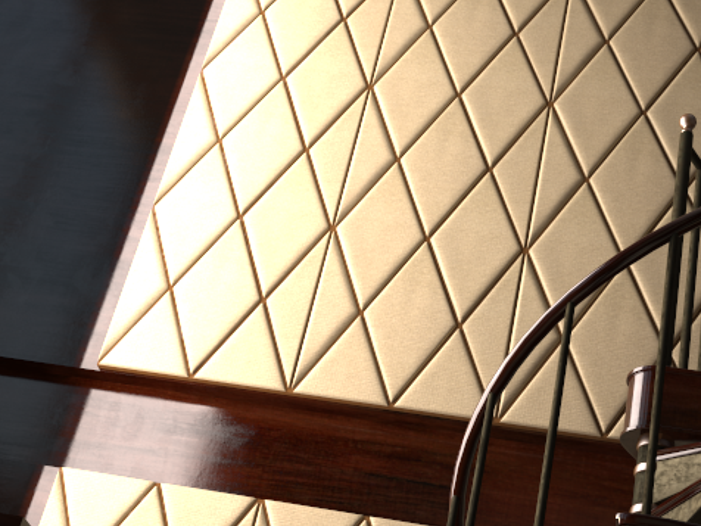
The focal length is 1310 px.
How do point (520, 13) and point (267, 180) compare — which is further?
point (520, 13)

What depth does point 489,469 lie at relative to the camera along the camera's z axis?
12.1 ft

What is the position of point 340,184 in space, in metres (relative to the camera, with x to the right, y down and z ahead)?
(-0.03, -0.25, 4.19)

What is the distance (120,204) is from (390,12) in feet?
3.86

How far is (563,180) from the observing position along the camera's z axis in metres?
4.11

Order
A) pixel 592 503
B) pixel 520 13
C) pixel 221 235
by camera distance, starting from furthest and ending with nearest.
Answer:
pixel 520 13, pixel 221 235, pixel 592 503

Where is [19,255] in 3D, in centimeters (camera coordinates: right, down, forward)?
(-106, -2, 420)

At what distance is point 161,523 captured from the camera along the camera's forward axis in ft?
11.8

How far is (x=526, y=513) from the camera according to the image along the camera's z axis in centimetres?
361

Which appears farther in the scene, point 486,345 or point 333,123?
point 333,123

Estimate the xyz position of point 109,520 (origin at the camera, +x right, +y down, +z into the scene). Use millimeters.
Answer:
(-669, 717, 3609)

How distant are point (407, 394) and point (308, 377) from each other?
0.97 ft

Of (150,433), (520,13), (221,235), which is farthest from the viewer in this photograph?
(520,13)

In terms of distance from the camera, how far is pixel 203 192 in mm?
4225

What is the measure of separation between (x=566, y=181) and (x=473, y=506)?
165 cm

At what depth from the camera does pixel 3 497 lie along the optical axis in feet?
12.2

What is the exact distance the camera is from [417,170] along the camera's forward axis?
13.7ft

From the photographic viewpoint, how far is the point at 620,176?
4096 mm

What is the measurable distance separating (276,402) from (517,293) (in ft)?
2.59

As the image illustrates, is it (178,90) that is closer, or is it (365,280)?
(365,280)

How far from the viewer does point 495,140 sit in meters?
4.23

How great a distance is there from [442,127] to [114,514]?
1632mm

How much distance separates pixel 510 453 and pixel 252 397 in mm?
772
